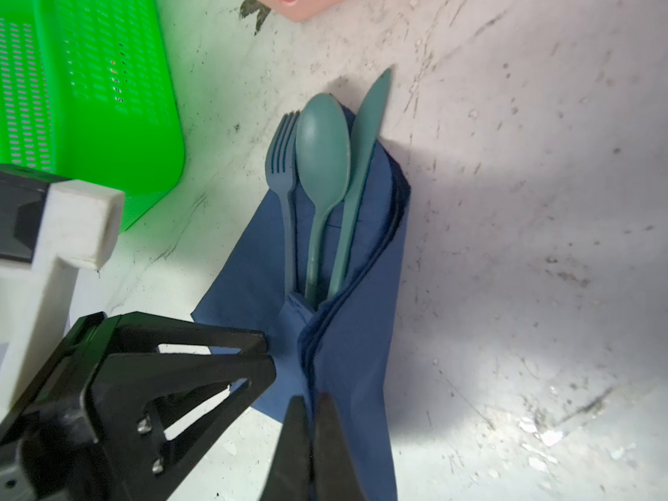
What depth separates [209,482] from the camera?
0.27m

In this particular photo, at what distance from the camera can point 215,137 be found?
0.23 meters

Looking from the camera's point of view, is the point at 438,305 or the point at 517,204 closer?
the point at 517,204

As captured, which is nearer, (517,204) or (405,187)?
(517,204)

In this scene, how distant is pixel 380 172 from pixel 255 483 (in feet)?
0.77

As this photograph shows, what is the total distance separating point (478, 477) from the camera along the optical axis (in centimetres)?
14.3

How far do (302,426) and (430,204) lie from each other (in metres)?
0.10

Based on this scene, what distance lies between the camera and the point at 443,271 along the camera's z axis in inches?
5.62

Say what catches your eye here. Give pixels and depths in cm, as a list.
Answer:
- spoon (324, 148): 15.3 cm
- fork (281, 157): 17.1 cm

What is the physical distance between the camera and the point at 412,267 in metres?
0.15

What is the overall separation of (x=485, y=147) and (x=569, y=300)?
62 mm

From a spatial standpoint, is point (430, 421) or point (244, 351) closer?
point (430, 421)

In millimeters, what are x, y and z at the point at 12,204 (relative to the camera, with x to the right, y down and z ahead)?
(-117, -16, 99)

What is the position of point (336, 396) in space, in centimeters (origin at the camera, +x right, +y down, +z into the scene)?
(0.0, 4.3, 9.8)

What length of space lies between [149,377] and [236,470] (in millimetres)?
169

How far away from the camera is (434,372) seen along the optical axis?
0.491ft

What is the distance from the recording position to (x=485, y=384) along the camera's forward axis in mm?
138

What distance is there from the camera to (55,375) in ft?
0.40
